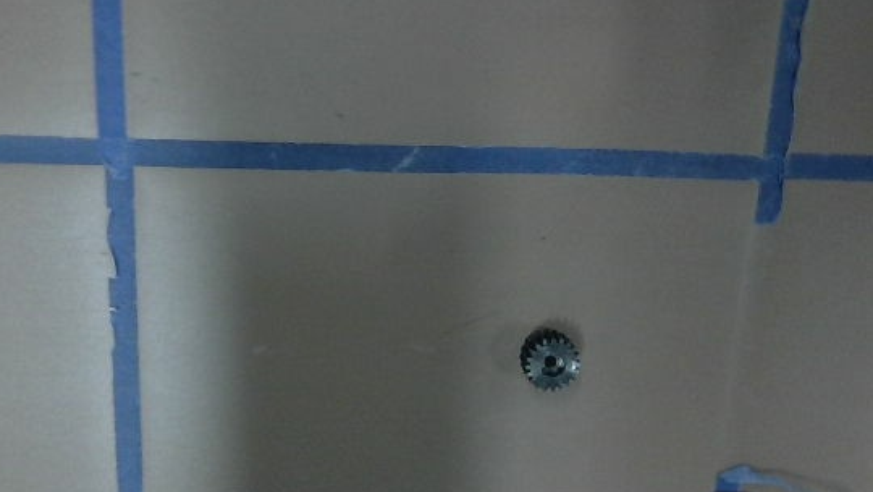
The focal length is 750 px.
Question: What distance is the gear located at [548, 352] from the camera at?
Options: 11.3 inches | 20.2 inches | 36.1 inches | 64.5 inches
Answer: 11.3 inches

Question: Tell me how wide the gear located at [548, 352] is.
Options: 1.8 inches | 0.9 inches
Answer: 0.9 inches

